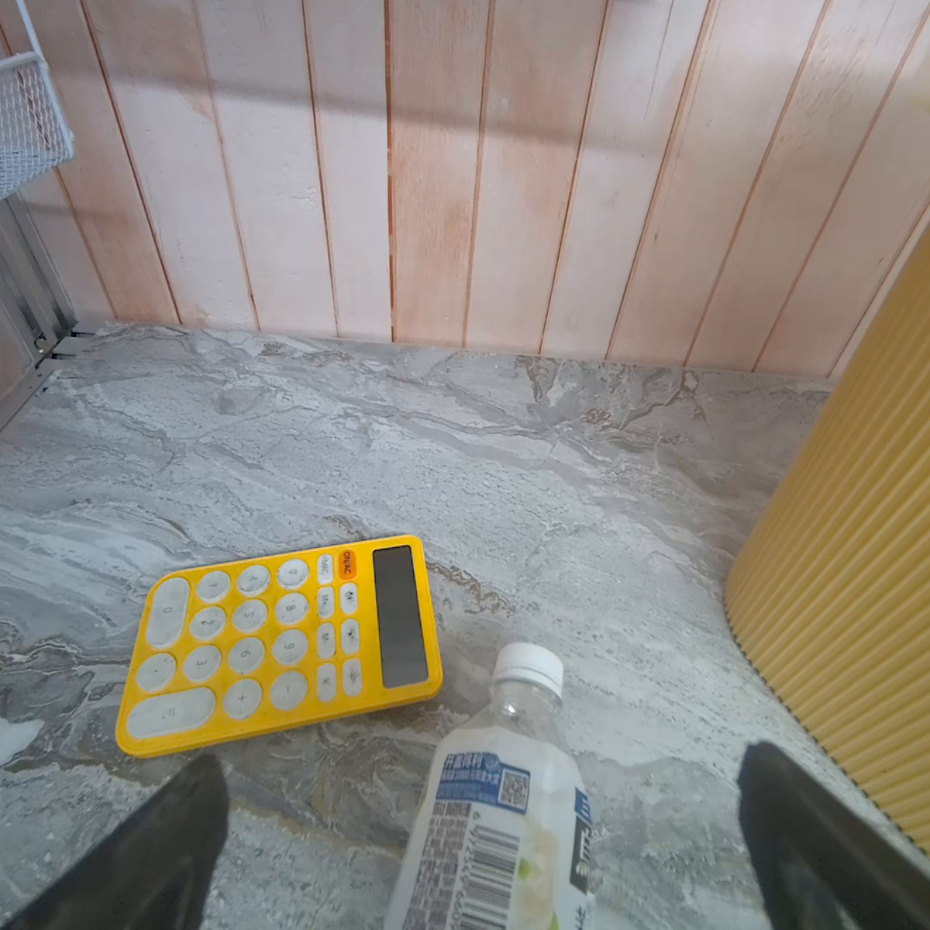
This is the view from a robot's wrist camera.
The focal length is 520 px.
Tip to tip, the yellow calculator measures about 138 millimetres.
The breadth of the yellow calculator is about 83 millimetres.
